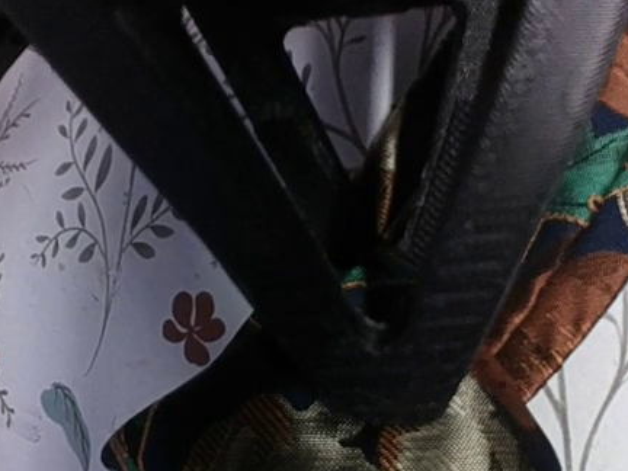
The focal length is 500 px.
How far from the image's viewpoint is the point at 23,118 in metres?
0.14

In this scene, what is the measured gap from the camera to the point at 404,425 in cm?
6.0

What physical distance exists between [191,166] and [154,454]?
1.55 inches

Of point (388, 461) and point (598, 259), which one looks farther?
point (598, 259)

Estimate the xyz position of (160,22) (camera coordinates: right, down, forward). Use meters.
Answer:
(-0.014, -0.020, 0.042)

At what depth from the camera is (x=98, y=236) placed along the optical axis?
0.12 metres

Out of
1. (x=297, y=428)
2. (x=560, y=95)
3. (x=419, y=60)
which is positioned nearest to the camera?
(x=560, y=95)

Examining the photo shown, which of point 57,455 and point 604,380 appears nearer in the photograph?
point 604,380

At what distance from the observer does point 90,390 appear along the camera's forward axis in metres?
0.12

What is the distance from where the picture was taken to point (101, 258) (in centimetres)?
12.4

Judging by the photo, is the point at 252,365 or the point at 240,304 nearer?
the point at 252,365

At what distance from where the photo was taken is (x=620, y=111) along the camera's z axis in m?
0.08

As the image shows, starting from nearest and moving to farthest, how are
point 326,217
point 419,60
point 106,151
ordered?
point 326,217
point 419,60
point 106,151

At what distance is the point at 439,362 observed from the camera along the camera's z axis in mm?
56

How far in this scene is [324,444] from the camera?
0.196ft

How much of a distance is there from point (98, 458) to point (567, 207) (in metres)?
0.13

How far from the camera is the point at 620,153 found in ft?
0.28

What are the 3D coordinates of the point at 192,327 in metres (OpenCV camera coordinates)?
(-0.029, 0.022, 0.113)

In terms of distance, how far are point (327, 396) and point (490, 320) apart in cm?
2.2

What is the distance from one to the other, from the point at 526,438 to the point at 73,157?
0.440 feet

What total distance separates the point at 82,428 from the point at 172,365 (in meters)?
0.04

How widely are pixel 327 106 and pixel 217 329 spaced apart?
0.06 m

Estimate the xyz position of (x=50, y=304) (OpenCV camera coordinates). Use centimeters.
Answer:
(-7.5, 1.9, 12.6)
